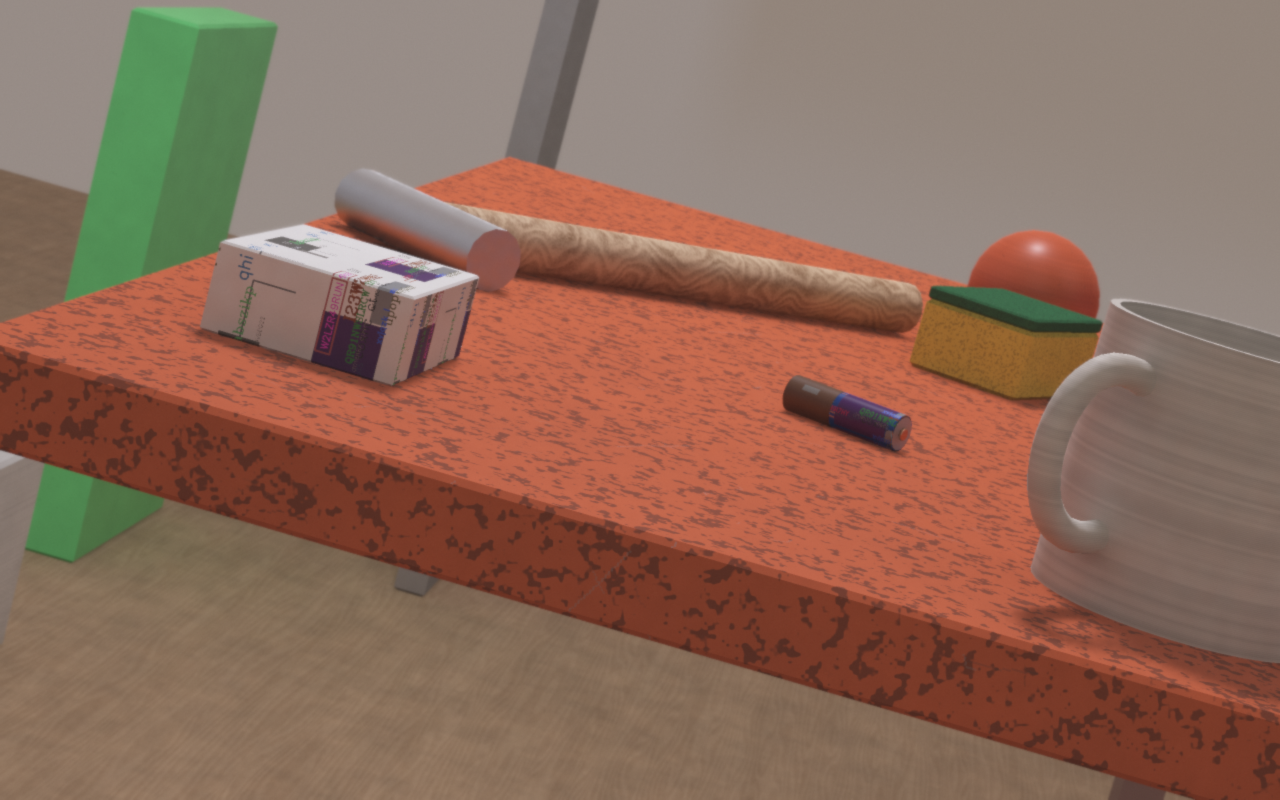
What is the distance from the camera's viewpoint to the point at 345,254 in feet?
3.005

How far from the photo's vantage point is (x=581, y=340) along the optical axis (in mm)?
1066

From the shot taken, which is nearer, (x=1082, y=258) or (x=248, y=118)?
(x=1082, y=258)

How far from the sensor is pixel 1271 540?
80.4cm

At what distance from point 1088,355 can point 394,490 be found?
58.6 centimetres

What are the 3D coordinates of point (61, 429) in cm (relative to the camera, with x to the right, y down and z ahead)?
(-16.6, 0.8, 77.9)

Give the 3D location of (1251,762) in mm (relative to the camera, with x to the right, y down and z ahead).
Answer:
(170, 100, 751)

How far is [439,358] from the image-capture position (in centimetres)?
92.6

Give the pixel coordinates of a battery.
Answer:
[847,413]

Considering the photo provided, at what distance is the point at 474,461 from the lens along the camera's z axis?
2.608 ft

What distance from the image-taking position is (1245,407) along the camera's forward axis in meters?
0.796

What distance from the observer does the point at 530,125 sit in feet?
10.514

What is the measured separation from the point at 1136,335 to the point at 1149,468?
0.041 metres

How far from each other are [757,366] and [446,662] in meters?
1.986

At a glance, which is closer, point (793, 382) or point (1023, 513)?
point (1023, 513)

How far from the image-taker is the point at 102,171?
2.981 meters

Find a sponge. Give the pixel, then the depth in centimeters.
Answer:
(1002, 341), 122.1 centimeters

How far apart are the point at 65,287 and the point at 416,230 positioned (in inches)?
142.25

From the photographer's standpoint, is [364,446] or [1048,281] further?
[1048,281]
